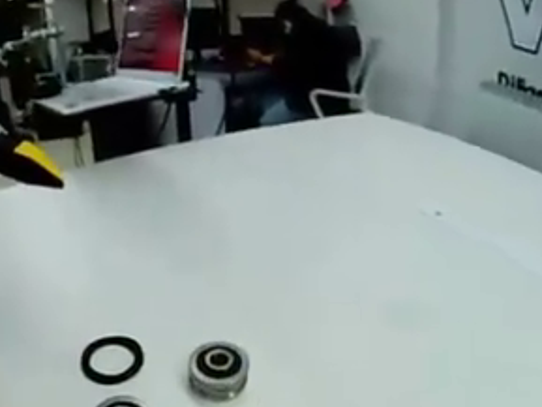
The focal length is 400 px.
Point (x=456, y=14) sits 189 centimetres from the camera.
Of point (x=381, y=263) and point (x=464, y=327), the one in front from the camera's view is point (x=464, y=327).
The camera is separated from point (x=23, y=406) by 20 centimetres.
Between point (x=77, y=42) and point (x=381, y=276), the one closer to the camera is point (x=381, y=276).
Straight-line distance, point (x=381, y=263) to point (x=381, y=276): 3 centimetres.
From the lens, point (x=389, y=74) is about 226 centimetres away.
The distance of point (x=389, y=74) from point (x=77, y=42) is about 406 centimetres.
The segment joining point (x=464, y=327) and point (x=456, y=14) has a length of 215 centimetres.
